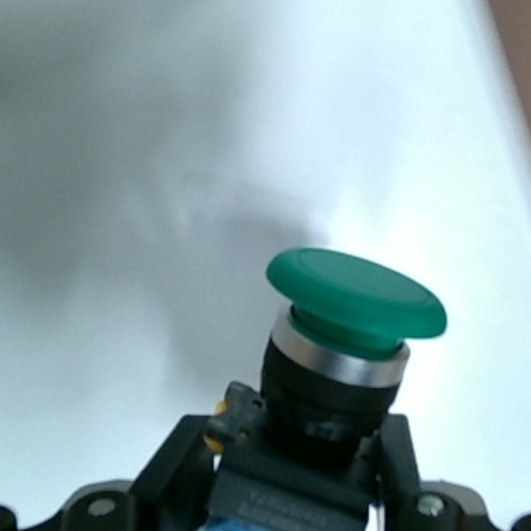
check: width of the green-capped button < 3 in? yes
